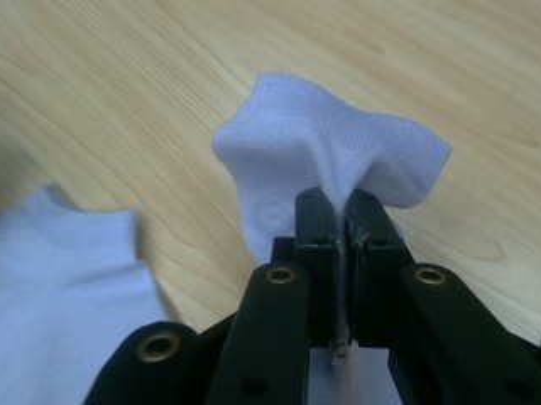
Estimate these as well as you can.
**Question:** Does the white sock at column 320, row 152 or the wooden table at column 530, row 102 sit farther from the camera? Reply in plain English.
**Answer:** The wooden table lies farther out.

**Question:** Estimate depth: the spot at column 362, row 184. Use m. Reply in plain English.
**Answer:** It's about 0.100 m away.

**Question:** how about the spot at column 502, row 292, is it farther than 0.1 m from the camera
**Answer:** Yes

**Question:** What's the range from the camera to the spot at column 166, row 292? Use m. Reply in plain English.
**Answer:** About 0.171 m from the camera.

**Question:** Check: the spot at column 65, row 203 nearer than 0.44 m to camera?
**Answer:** Yes

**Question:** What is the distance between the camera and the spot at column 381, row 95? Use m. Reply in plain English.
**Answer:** Somewhere near 0.201 m.

